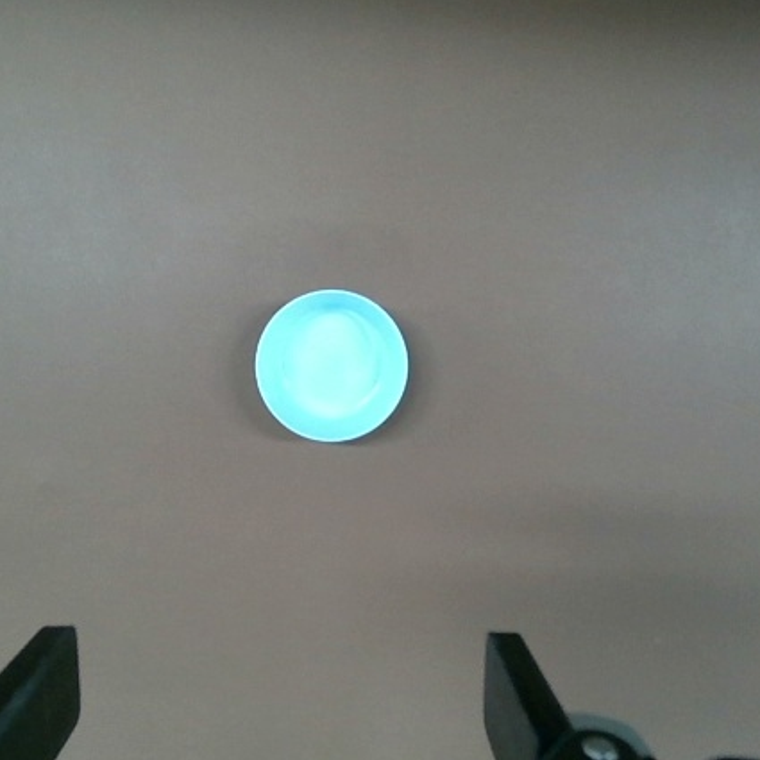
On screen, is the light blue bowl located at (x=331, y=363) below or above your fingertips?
Above.
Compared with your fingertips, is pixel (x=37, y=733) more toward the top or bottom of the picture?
Bottom.
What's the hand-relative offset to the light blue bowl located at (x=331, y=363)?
Right by 1.3 centimetres, up by 3.5 centimetres, forward by 42.9 centimetres.
